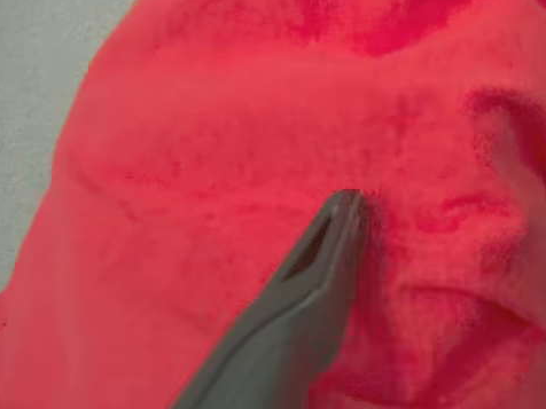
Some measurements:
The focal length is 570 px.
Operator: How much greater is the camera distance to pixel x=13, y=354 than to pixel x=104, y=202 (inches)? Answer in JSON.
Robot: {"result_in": 1.0}
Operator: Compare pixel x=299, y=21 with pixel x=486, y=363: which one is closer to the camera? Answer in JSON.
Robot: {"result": "pixel x=486, y=363"}
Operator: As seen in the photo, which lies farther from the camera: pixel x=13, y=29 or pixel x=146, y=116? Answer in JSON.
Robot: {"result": "pixel x=13, y=29"}
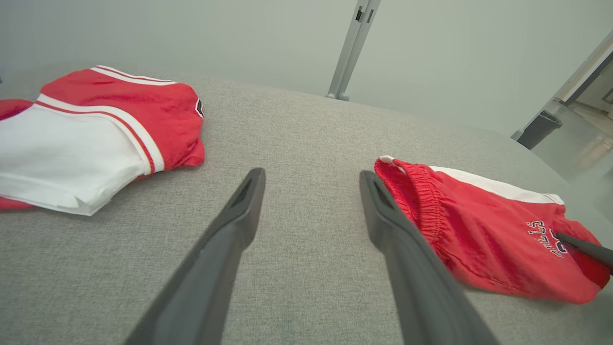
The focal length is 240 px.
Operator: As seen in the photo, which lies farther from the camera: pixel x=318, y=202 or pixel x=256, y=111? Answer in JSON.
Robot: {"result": "pixel x=256, y=111"}
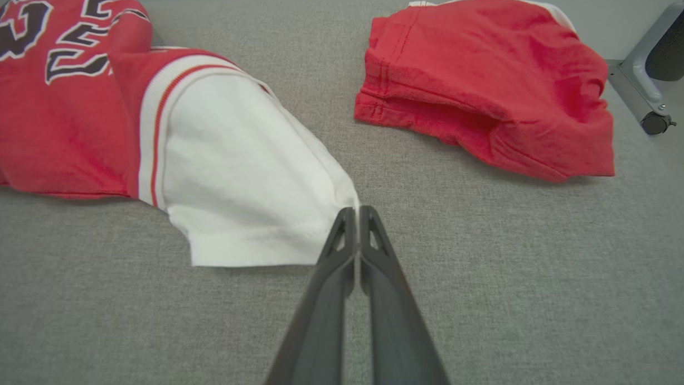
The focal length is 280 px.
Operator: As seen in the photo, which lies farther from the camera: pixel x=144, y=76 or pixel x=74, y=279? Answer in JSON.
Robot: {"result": "pixel x=74, y=279"}
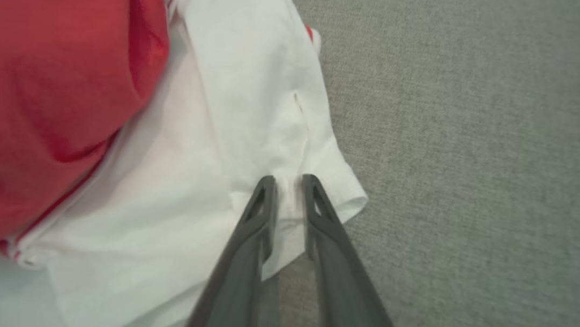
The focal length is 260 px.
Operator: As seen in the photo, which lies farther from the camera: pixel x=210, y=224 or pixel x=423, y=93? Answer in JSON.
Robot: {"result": "pixel x=423, y=93"}
